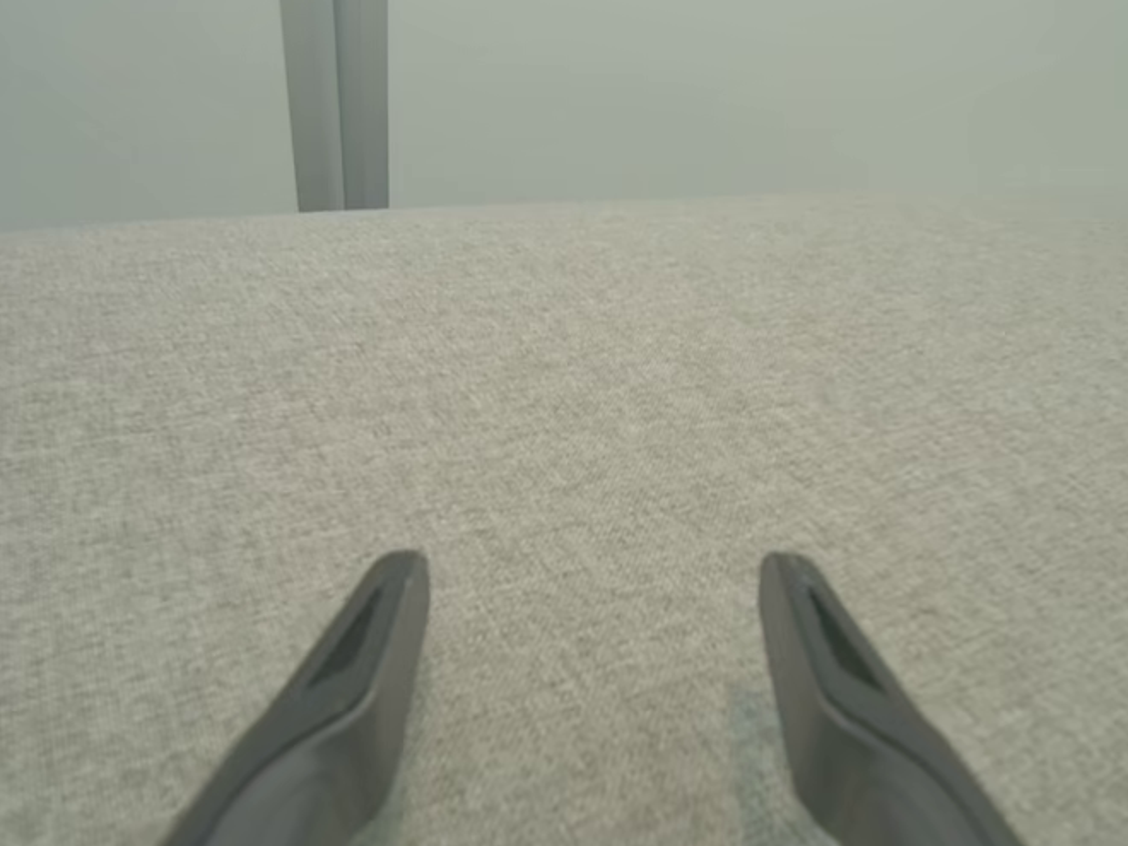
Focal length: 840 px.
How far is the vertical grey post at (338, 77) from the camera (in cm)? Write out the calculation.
Real size ≈ 6.6 cm
Edges: (285, 78), (386, 77)
Size in pixels = √((386 - 285)² + (78 - 77)²) = 101 px
Depth = focal length · real size / size in pixels = 840 · 6.6 / 101 = 54.9 cm
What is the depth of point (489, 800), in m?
0.098
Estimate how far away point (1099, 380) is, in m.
0.210
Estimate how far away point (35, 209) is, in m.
0.496
